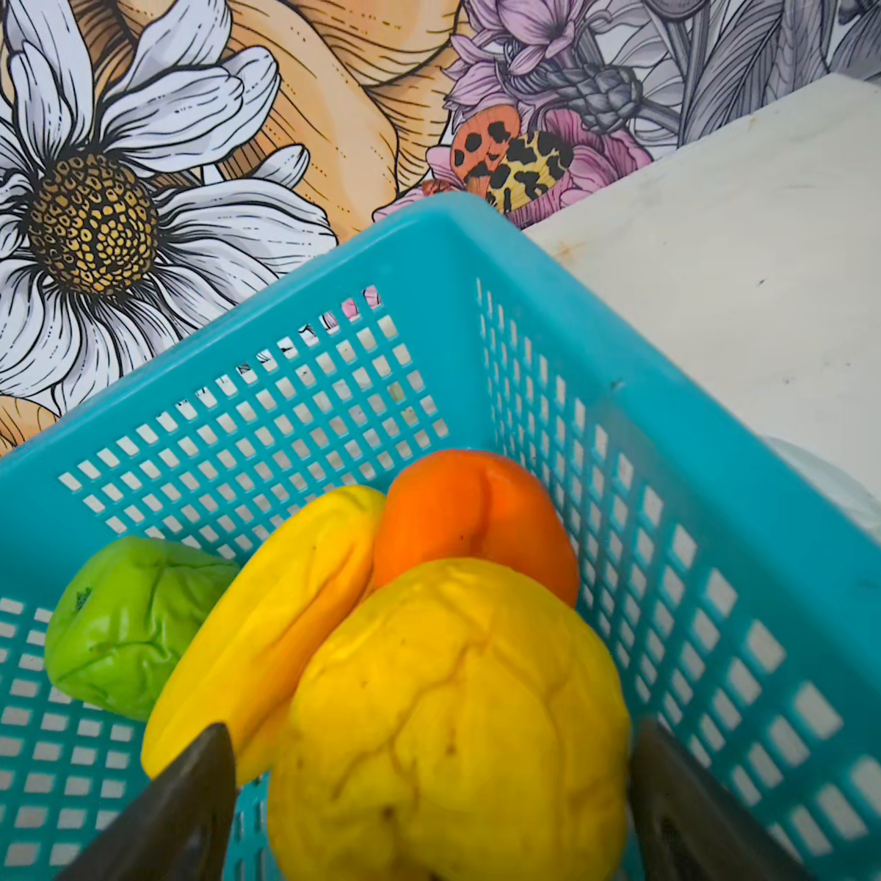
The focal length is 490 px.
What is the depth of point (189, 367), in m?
0.213
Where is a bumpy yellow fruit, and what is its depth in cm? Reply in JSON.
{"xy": [457, 738], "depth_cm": 7.6}
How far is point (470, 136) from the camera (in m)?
0.349
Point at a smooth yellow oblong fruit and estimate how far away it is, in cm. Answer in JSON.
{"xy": [301, 582], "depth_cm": 18.7}
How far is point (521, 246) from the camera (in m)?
0.150
